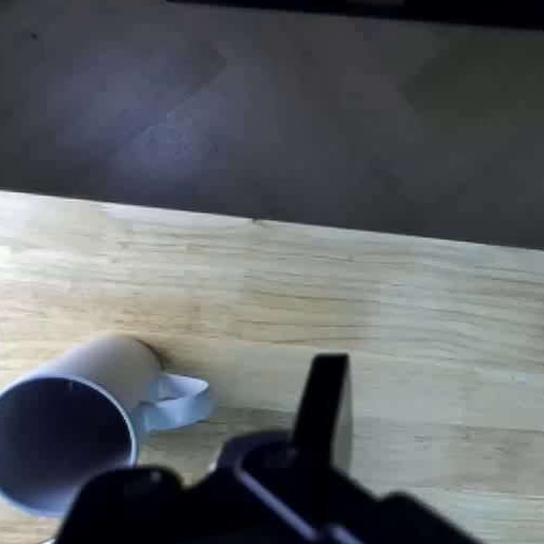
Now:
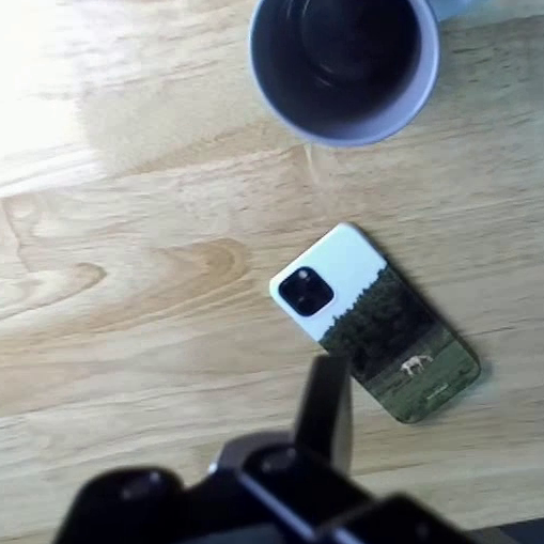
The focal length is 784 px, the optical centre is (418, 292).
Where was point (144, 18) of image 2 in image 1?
out of view
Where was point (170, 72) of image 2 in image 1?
out of view
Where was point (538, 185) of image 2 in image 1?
hidden
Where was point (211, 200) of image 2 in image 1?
out of view
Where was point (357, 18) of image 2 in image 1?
hidden
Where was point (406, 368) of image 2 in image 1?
out of view
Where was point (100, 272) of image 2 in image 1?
out of view
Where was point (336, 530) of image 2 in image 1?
on the gripper
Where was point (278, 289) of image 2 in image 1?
out of view
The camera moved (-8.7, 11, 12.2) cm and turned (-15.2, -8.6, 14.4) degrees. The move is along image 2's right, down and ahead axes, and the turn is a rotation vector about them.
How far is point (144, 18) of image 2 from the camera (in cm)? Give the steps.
Same point in image 1: out of view, so can't triangulate
Depth by eye ≈ 45.6 cm
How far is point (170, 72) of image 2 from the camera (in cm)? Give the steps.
Same point in image 1: out of view, so can't triangulate
Depth by eye ≈ 46.8 cm
